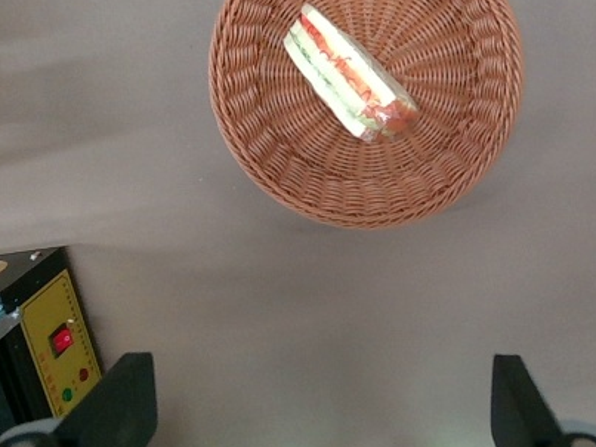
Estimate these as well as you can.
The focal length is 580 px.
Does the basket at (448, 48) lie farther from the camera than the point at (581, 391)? No.
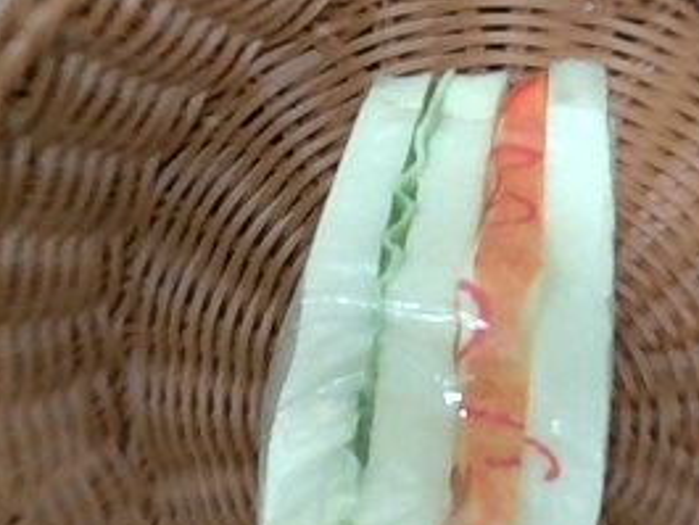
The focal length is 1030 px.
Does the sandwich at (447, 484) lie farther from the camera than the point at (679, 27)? No.
